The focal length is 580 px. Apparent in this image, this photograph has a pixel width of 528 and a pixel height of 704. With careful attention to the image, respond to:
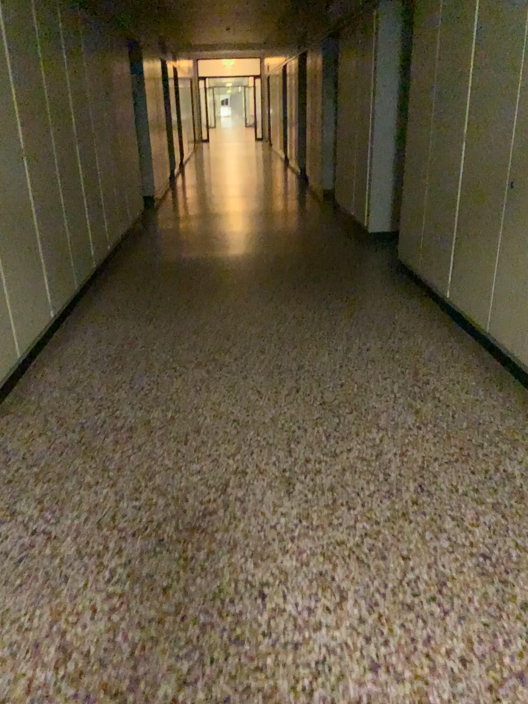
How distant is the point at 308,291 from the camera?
4586 millimetres

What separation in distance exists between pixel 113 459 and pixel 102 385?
75 centimetres

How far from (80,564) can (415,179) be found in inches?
141

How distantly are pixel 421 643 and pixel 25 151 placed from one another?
10.2 feet

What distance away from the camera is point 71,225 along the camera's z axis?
4.19 meters

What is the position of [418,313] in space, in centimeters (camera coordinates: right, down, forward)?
(108, -21, 405)

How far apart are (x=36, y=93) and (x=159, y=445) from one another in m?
2.39

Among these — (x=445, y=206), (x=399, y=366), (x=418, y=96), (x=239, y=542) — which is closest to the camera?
(x=239, y=542)

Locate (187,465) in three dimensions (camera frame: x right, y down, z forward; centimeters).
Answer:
(-32, 50, 245)

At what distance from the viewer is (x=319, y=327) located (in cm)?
387

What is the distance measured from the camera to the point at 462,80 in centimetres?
339

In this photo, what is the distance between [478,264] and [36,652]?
2830 millimetres

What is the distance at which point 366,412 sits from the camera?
280cm

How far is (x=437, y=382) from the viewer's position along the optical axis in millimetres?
3061

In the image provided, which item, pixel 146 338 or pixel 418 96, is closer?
pixel 146 338

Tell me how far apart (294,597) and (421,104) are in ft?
11.9

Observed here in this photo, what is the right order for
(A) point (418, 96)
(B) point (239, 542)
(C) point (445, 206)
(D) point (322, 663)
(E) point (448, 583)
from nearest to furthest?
(D) point (322, 663) → (E) point (448, 583) → (B) point (239, 542) → (C) point (445, 206) → (A) point (418, 96)

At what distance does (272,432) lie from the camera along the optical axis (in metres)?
2.68

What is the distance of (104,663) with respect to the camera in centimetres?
157

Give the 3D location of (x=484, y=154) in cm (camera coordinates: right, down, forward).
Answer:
(120, -103, 318)

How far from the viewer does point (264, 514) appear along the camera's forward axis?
2.13 m

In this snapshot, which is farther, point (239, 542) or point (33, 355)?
point (33, 355)

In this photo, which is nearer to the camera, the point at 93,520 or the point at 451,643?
the point at 451,643
